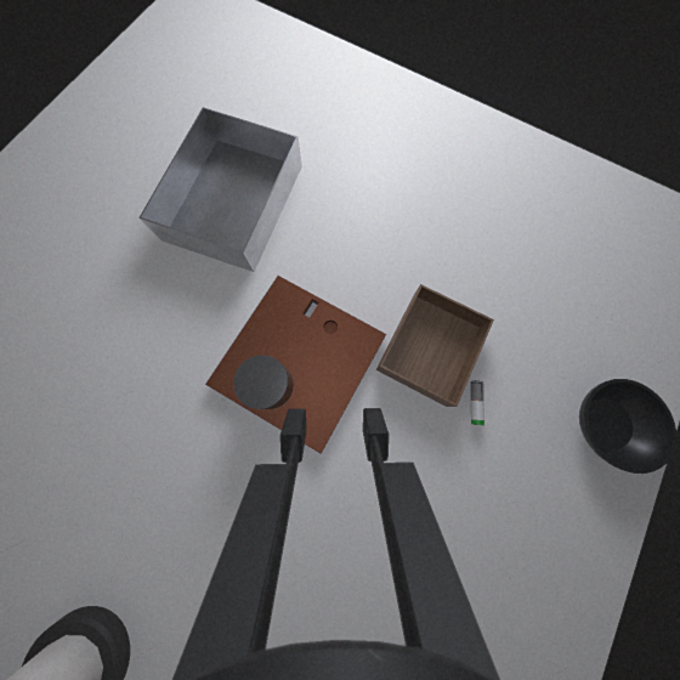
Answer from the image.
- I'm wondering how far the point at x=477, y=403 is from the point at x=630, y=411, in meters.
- About 0.182 m.
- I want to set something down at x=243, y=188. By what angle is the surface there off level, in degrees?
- About 0 degrees.
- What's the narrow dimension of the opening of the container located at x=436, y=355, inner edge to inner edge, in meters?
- About 0.089 m.
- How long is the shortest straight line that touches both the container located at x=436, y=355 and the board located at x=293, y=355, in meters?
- About 0.008 m.
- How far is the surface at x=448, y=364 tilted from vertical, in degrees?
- About 90 degrees.
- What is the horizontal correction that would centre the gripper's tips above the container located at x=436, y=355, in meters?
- About 0.142 m.
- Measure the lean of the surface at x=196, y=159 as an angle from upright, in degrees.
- About 0 degrees.
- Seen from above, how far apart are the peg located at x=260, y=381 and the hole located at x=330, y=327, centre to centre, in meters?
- About 0.097 m.
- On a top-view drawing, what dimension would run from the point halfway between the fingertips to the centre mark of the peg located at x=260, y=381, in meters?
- About 0.081 m.
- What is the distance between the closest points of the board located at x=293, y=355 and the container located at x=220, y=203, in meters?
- About 0.034 m.
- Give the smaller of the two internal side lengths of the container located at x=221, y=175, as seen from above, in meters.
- About 0.128 m.
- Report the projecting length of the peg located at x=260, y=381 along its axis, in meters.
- About 0.048 m.
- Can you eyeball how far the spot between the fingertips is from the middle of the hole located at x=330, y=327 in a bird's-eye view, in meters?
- About 0.103 m.
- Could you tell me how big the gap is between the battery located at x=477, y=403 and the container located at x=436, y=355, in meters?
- About 0.012 m.
